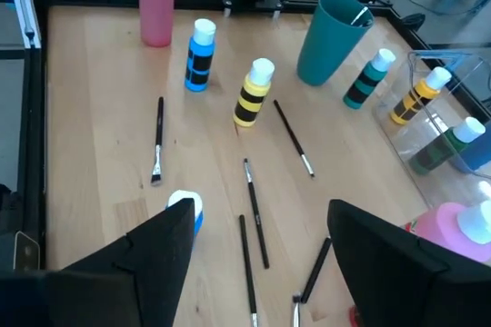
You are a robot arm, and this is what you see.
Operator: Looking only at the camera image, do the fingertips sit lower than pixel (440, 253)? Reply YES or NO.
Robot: NO.
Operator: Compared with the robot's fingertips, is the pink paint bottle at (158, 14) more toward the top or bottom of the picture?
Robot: Top.
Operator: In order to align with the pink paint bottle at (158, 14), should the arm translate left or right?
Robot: left
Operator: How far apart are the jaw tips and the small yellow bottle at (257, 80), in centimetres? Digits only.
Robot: 27.3
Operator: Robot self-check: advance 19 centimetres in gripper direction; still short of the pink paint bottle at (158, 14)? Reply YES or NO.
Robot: YES.
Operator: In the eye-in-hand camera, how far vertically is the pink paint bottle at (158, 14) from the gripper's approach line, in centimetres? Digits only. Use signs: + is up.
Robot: 10.5
